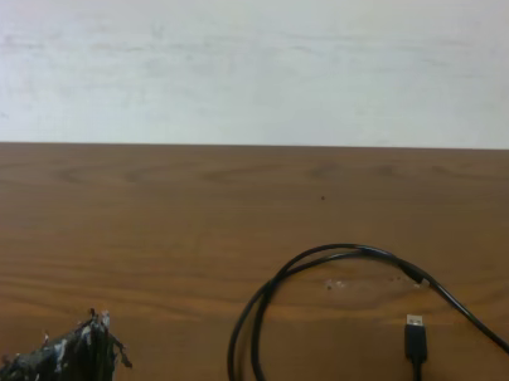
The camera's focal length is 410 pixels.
The gap between the jaw tips and the black USB plug at (416, 331) is about 0.236 metres.
